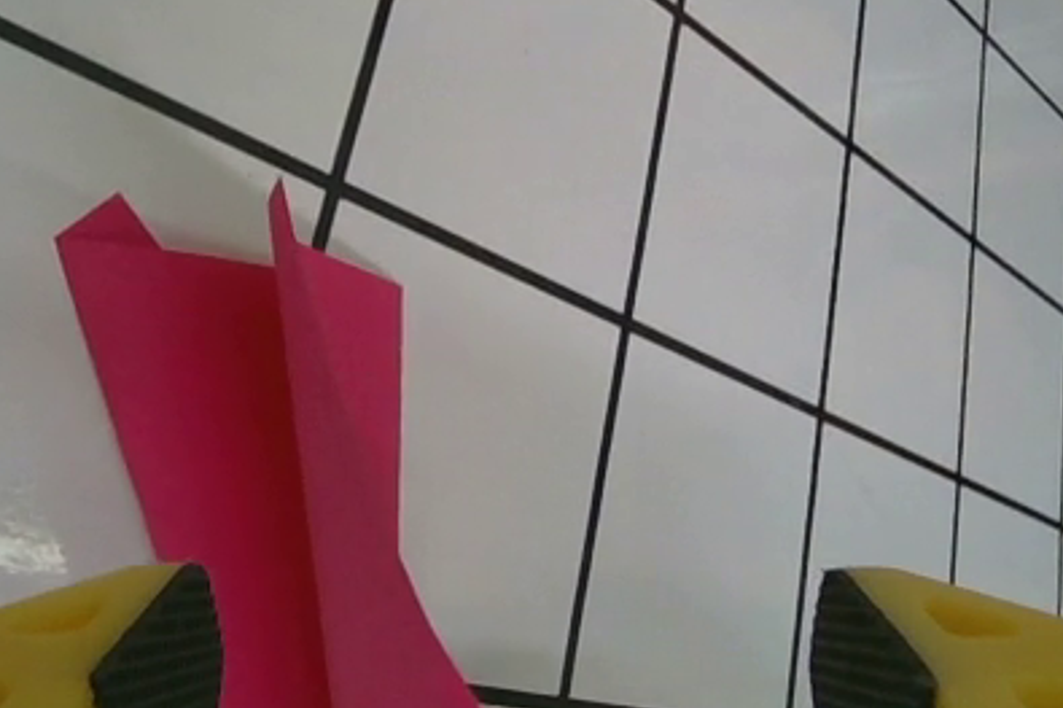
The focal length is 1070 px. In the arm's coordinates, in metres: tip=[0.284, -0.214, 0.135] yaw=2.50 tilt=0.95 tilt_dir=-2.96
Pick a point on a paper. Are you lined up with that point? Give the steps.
Paper: pixel (246, 375)
Going straight down, the gripper lands at: (11, 514)
Gap right in the image: about 0.043 m
Gap up in the image: about 0.026 m
Image right, in the arm's axes = (cos(yaw), sin(yaw)) = (cos(2.50), sin(2.50)) = (-0.801, 0.598)
Image up, in the arm's axes = (-sin(yaw), cos(yaw)) = (-0.598, -0.801)
Move = gap right * image right + gap up * image up = 0.043 * (-0.801, 0.598) + 0.026 * (-0.598, -0.801) = (-0.050, 0.005) m
New position = tip + move = (0.284, -0.214) + (-0.050, 0.005) = (0.234, -0.209) m
Length of the move = sqrt((-0.050)^2 + 0.005^2) = 0.050 m
Lined up (within 0.02 m)? 0.050 >= 0.02, so no
